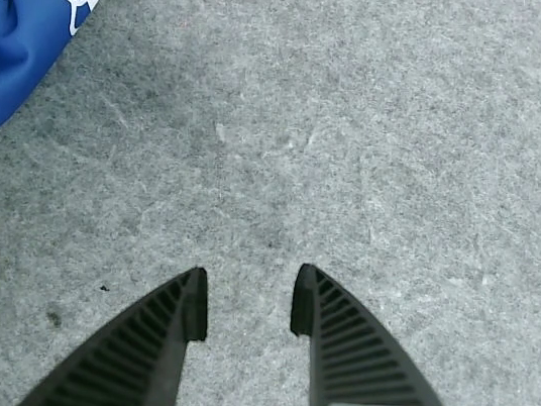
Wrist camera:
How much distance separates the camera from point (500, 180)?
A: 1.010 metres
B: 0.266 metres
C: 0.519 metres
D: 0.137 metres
B: 0.266 metres
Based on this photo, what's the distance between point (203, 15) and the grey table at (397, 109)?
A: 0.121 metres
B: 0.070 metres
A: 0.121 metres
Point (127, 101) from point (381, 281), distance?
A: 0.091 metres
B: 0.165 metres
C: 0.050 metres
B: 0.165 metres
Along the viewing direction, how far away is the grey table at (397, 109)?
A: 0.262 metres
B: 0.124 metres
A: 0.262 metres
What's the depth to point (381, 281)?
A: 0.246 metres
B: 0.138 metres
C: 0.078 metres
A: 0.246 metres
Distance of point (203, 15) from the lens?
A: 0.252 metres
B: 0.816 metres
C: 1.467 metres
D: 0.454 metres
A: 0.252 metres
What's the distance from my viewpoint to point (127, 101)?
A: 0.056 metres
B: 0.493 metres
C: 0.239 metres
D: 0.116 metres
C: 0.239 metres
